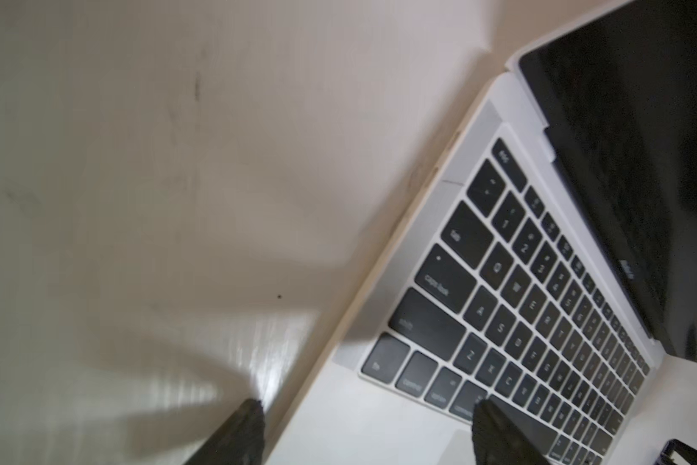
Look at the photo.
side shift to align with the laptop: 68 mm right
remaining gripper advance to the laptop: 53 mm
